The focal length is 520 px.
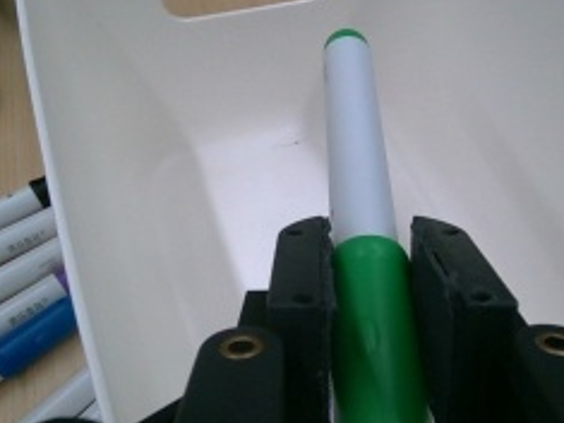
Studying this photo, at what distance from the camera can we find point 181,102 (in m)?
0.285

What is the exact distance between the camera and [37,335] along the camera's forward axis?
0.241 m

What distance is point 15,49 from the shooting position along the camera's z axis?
36.0cm

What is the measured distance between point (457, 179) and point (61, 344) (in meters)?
0.213

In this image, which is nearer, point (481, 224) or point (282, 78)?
point (481, 224)

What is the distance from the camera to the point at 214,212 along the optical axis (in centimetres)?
29.0

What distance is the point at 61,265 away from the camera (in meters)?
0.263

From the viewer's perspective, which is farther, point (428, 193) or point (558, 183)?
point (428, 193)

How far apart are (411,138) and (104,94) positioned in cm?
16.4

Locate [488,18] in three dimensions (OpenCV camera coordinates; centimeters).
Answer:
(8.9, -8.3, 21.9)

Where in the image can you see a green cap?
(378, 342)

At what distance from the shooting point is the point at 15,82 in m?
0.343

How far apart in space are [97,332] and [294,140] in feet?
0.725

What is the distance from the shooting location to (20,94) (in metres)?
0.337

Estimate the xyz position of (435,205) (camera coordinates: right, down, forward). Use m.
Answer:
(0.085, -0.003, 0.282)

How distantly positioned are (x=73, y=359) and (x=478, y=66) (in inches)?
9.08

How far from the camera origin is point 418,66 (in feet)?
0.880

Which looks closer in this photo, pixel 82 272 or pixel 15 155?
pixel 82 272
